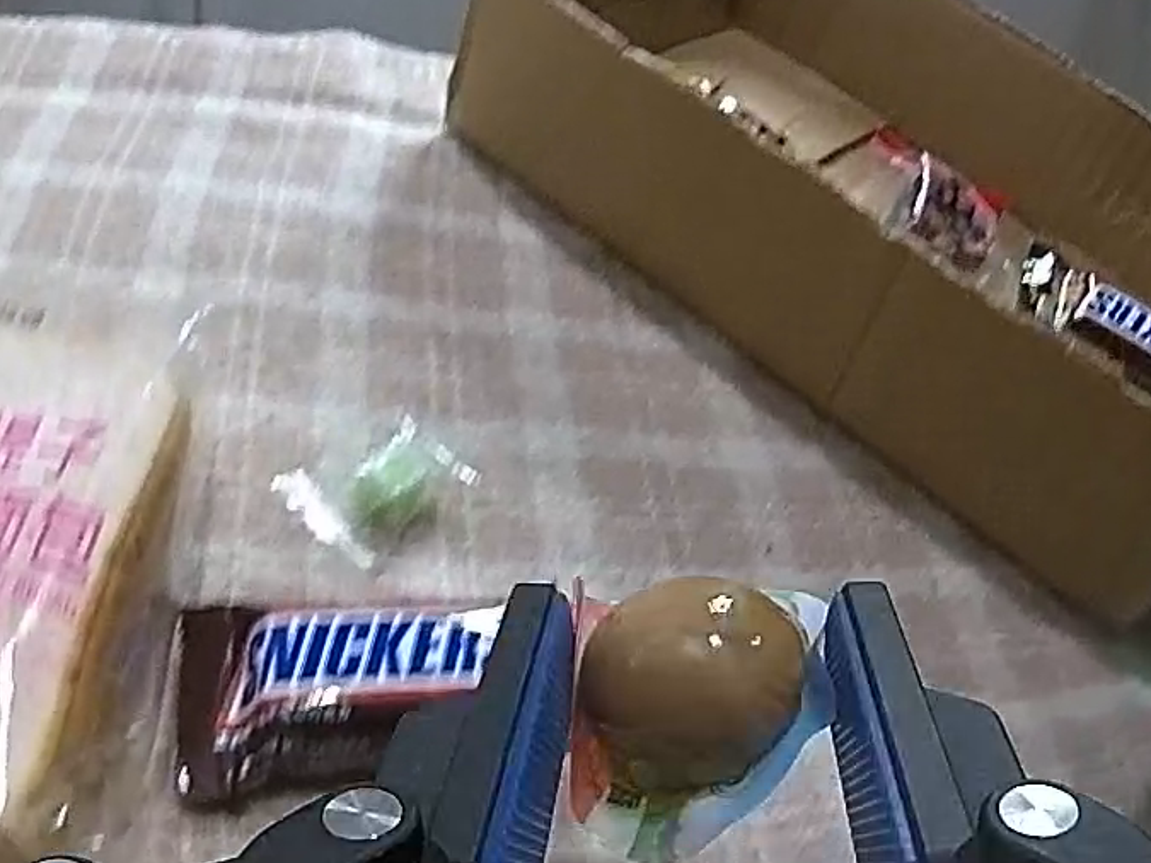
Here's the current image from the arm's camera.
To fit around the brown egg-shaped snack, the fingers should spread 27 mm.
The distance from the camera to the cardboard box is 372 mm.
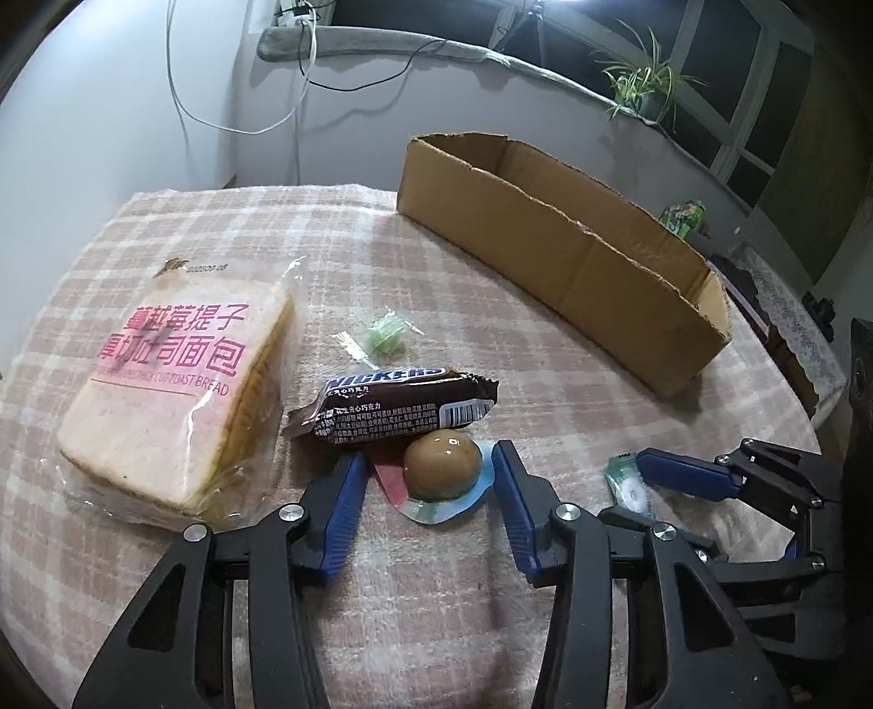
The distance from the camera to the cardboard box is 162 mm.
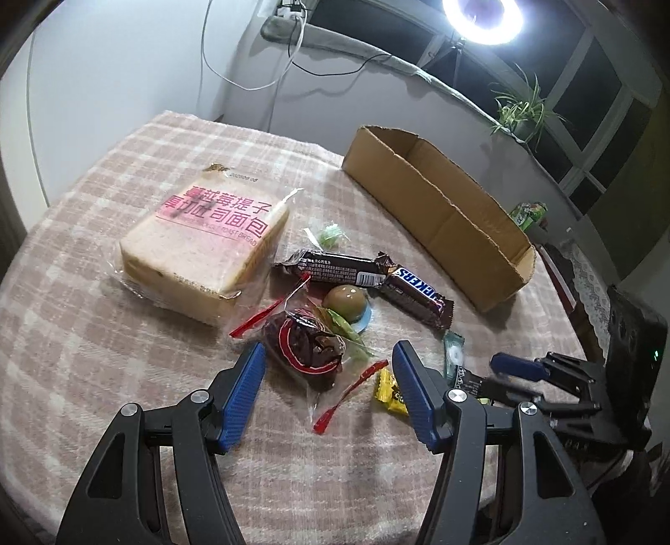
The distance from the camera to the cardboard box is 231 mm.
